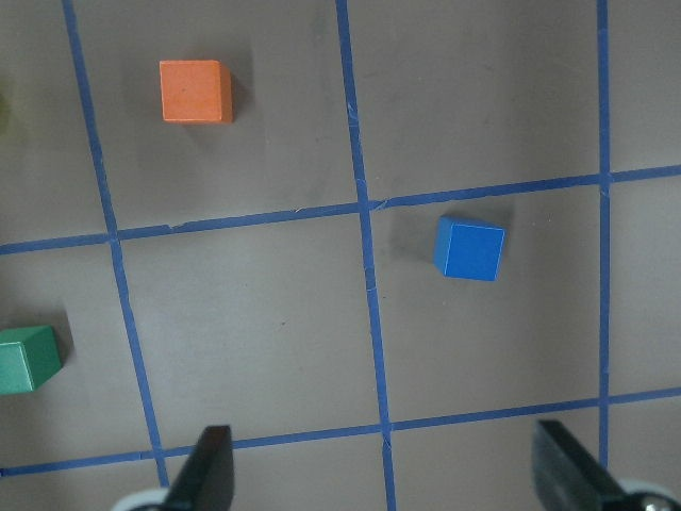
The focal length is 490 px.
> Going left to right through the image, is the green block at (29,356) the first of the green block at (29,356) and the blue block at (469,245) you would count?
yes
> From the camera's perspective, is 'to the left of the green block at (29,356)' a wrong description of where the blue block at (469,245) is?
yes
